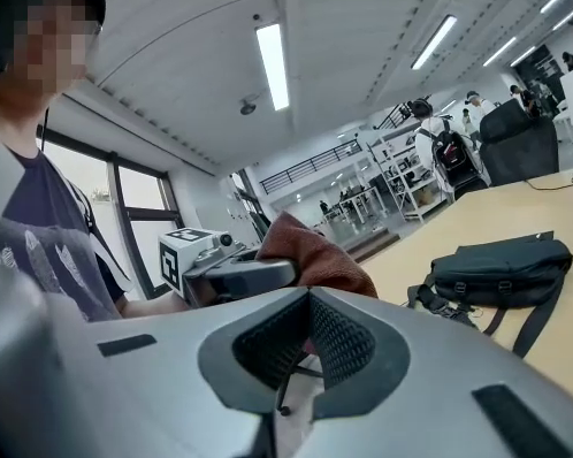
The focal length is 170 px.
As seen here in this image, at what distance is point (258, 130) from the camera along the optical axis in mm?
3037

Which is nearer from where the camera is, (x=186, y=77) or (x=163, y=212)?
(x=186, y=77)

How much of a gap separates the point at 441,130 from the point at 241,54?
2.124m

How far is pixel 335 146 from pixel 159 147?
3.744 m

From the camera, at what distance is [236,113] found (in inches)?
92.72

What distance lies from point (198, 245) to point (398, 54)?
150.21 inches

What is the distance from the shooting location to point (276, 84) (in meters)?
1.619

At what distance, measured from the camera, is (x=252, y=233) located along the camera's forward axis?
3.111 meters

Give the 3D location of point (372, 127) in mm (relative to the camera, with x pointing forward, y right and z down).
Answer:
(3683, 2193, -2633)

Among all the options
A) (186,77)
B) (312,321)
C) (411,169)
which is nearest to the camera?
(312,321)

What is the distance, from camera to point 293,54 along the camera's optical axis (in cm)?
142.3

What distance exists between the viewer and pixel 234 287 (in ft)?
0.604

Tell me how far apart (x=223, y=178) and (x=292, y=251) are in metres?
4.557

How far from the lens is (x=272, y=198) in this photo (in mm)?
4430

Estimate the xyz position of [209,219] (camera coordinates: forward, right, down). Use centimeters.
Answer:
(248.8, -111.9, -12.5)

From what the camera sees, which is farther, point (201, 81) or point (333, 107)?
point (333, 107)

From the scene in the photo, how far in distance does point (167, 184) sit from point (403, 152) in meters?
4.421

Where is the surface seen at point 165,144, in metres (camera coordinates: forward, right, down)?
(2.135, -1.811, -1.159)

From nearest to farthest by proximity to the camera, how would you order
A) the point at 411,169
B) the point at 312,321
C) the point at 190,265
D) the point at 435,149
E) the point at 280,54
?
the point at 312,321, the point at 190,265, the point at 435,149, the point at 280,54, the point at 411,169

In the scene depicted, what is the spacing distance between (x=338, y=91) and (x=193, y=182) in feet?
10.262

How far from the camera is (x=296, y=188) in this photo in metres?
4.252

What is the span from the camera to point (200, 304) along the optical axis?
0.194m

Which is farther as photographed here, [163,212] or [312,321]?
[163,212]
